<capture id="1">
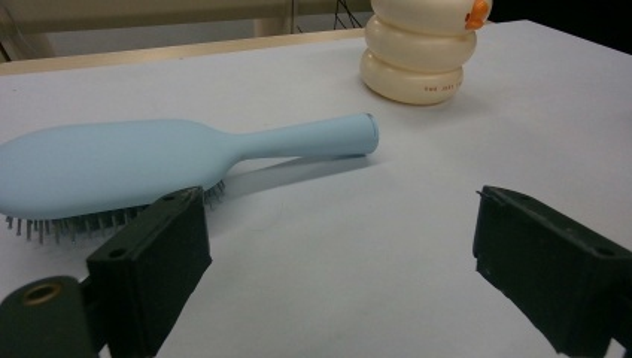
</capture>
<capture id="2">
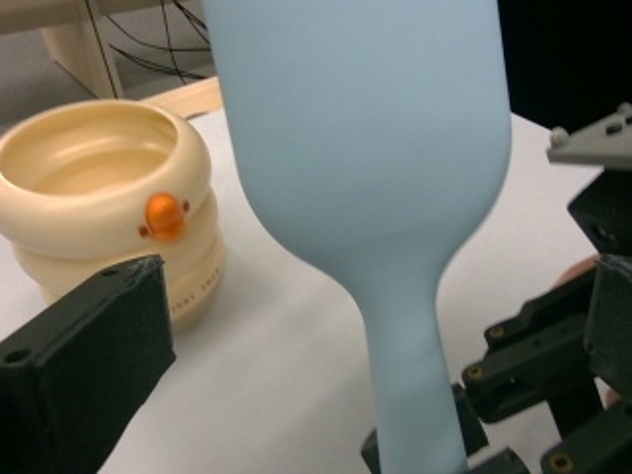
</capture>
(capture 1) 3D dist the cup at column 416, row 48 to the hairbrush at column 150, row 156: 0.225 m
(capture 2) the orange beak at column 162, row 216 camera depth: 0.198 m
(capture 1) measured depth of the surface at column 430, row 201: 0.220 m
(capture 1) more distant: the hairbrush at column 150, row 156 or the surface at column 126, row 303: the hairbrush at column 150, row 156
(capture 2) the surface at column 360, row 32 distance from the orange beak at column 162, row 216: 0.137 m
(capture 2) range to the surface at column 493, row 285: 0.291 m
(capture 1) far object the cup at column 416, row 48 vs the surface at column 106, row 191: the cup at column 416, row 48
